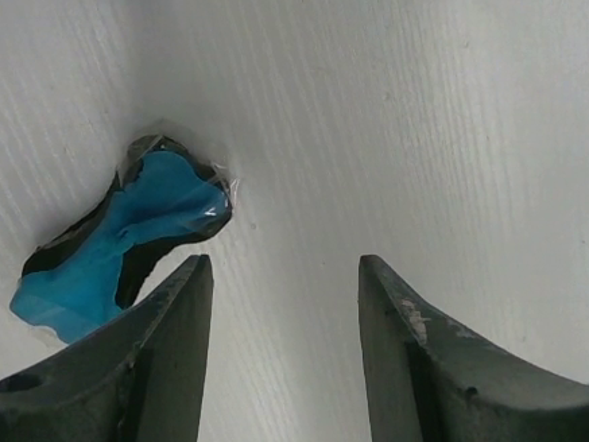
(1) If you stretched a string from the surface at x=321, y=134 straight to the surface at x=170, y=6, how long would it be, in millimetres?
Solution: about 63 mm
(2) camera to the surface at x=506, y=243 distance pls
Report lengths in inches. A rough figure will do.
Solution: about 9 in
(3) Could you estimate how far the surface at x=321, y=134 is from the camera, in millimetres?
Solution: about 194 mm
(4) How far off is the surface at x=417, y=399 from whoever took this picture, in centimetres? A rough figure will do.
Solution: about 10 cm
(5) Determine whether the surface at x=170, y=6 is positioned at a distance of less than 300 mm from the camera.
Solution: yes
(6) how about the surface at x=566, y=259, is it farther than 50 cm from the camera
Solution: no
